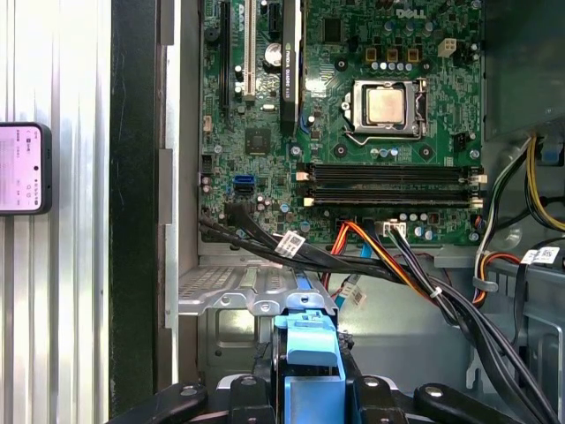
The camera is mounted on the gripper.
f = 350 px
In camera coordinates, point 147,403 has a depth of 96 mm.
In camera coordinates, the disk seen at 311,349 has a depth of 117 mm.
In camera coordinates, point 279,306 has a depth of 162 mm.
